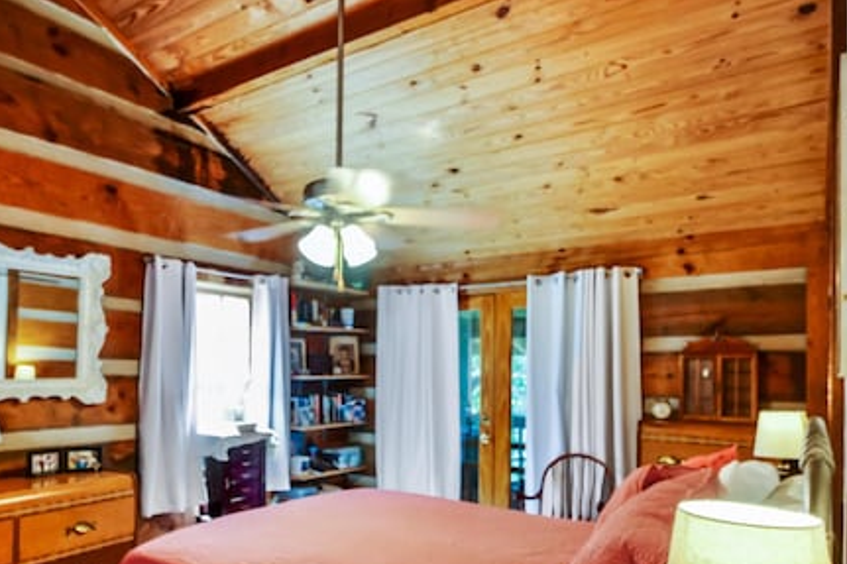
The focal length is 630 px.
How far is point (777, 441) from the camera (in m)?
2.693
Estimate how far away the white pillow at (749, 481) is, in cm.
178.4
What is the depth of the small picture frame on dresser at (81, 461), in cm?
350.2
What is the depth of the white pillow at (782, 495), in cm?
176.2
